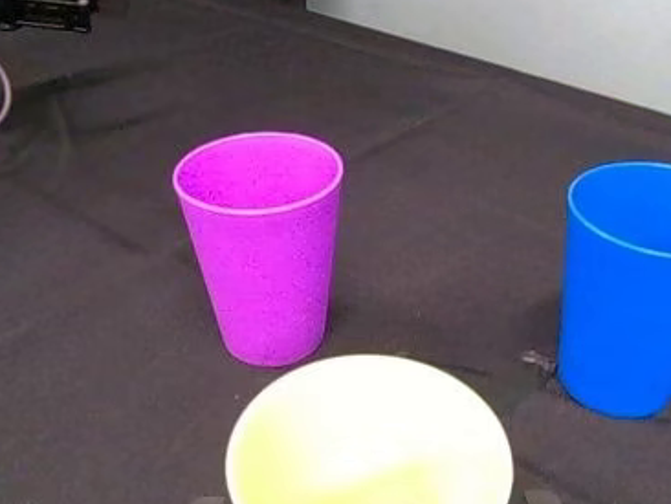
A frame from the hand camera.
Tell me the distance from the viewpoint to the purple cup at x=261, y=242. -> 0.255 m
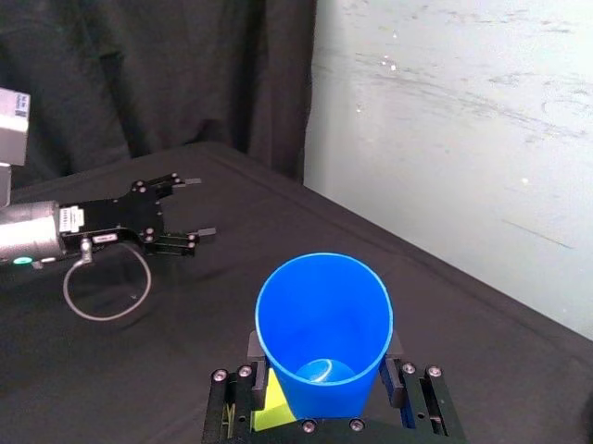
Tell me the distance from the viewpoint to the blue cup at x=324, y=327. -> 0.199 m
